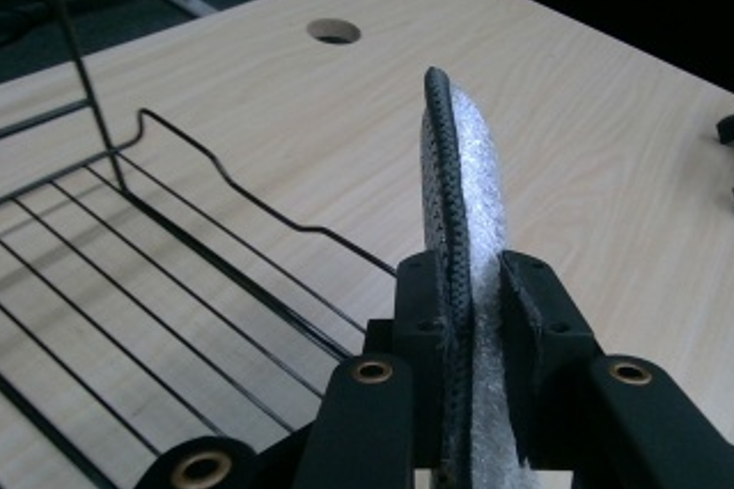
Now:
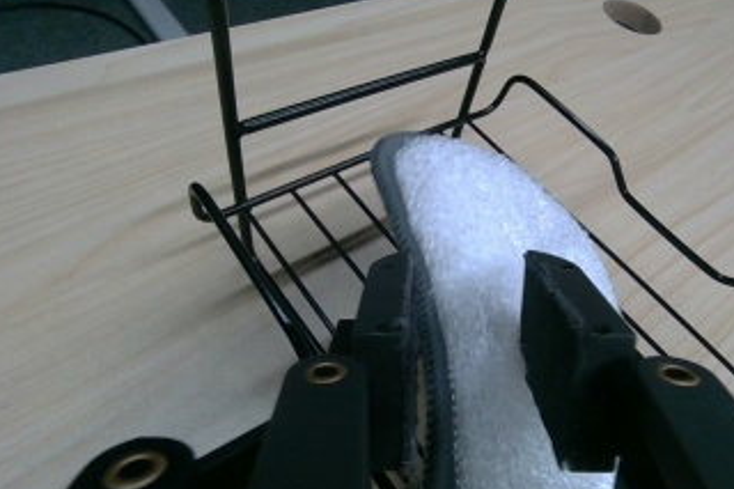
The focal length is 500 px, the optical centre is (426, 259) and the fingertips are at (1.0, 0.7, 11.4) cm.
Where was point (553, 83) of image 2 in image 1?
[242, 103]
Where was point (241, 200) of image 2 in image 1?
out of view
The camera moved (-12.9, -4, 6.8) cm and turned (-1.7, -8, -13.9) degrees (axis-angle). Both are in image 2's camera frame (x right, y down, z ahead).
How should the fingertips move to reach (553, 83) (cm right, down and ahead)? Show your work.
In image 1: (242, 103)
Lens distortion: small
Corrected for the turn = (242, 103) rotated by (1.7, 8, 13.9) degrees = (359, 62)
Disparity in x = 359 - 553 = -194 px
Pixels from centre = 359 - 426 = -67 px
Depth = (focal length * move right - pixels from centre * move ahead) / disparity = (500 * (-12.9) - (-67) * 6.8) / (-194) = (-6450 - (-455.6)) / (-194) = -5994.4 / (-194) = 30.9 cm
Right of the camera = (x - centre x) * depth / focal length = (553 - 426) * 30.9 / 500 = 7.8 cm
Down from the camera = (y - centre y) * depth / focal length = (83 - 259) * 30.9 / 500 = -10.9 cm
Offset = (right, down, depth) - fingertips = (7.8, -10.9, 30.9) - (1.0, 0.7, 11.4) = (6.8, -11.6, 19.5) cm
Would closing now pinch that exact spot? no
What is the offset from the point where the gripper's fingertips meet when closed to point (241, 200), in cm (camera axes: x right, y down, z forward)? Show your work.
In image 1: out of view, so can't triangulate
Estimated depth: about 16.6 cm
Right of the camera = (x - centre x) * depth / focal length = (241 - 426) * 16.6 / 500 = -6.1 cm
Down from the camera = (y - centre y) * depth / focal length = (200 - 259) * 16.6 / 500 = -2.0 cm
Offset = (right, down, depth) - fingertips = (-6.1, -2.0, 16.6) - (1.0, 0.7, 11.4) = (-7.1, -2.7, 5.2) cm
Would closing now pinch that exact spot? no
